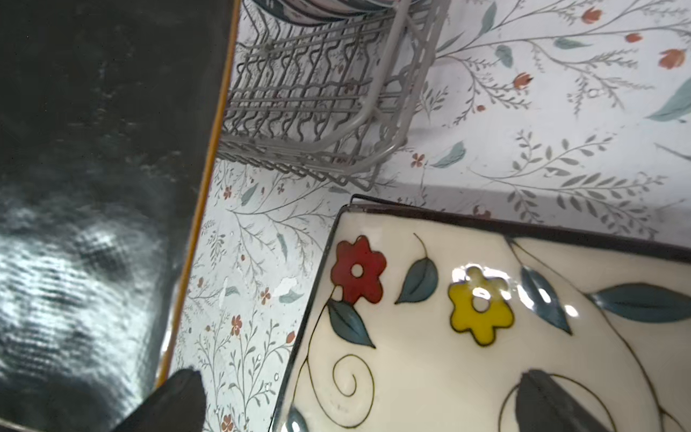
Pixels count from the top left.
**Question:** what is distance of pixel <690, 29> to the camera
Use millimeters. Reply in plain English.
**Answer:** Relative to the camera, pixel <690, 29> sits at a depth of 176mm.

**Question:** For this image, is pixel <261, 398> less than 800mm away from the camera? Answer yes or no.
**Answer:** yes

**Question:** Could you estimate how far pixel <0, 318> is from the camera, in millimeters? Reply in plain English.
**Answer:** By my estimate, pixel <0, 318> is 162mm from the camera.

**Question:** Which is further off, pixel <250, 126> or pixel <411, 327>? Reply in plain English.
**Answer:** Between pixel <250, 126> and pixel <411, 327>, the object deeper in the scene is pixel <250, 126>.

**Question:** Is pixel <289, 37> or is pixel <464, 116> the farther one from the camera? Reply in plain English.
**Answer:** Ranking pixel <289, 37> and pixel <464, 116> by depth, the farther comes out as pixel <289, 37>.

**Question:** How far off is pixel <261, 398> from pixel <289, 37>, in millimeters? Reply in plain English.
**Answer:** The distance separating pixel <289, 37> and pixel <261, 398> is roughly 389mm.

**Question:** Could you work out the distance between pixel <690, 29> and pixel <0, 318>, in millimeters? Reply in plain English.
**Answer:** In the real scene, pixel <690, 29> and pixel <0, 318> are separated by 355mm, point to point.

